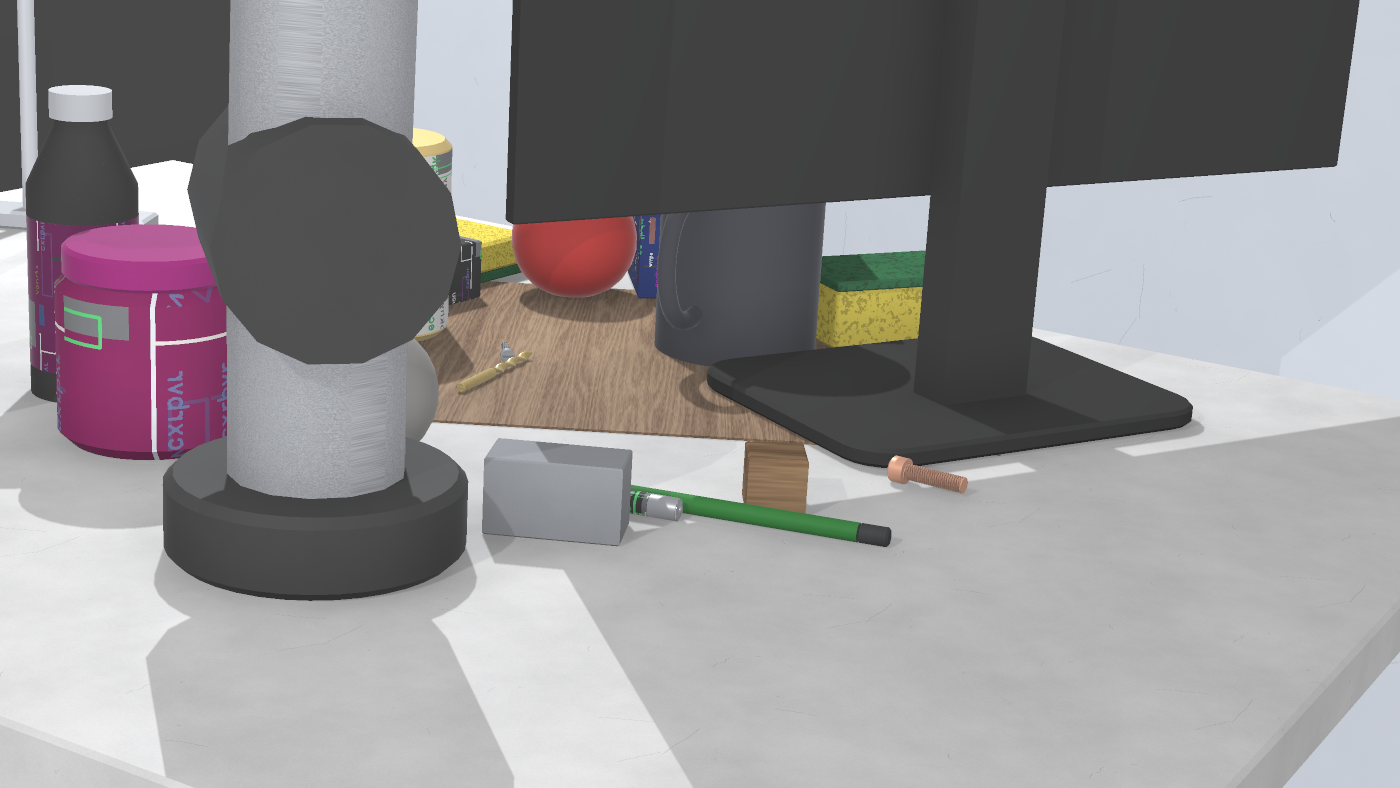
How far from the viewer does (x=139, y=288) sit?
3.405ft

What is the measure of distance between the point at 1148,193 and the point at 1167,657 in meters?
0.709

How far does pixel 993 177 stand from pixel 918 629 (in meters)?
0.320

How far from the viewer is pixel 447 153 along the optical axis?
4.145 feet

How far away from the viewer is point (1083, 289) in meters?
1.601

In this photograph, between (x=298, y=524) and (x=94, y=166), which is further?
(x=94, y=166)

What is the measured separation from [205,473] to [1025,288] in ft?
1.489

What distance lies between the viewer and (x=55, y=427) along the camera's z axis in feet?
3.618

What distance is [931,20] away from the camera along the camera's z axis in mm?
1145

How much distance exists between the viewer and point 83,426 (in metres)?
1.060

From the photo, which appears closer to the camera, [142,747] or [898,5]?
[142,747]

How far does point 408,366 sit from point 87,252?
15.5 centimetres

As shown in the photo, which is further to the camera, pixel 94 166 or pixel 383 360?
pixel 94 166

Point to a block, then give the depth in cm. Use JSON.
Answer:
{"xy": [775, 475], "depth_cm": 103.2}

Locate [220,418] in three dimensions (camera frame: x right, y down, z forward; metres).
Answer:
(-0.224, 0.011, 1.073)

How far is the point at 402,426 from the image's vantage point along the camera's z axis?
0.945m

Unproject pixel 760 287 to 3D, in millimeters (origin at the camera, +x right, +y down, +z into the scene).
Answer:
(33, -58, 1251)

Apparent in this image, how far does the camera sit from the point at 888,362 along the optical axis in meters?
1.256
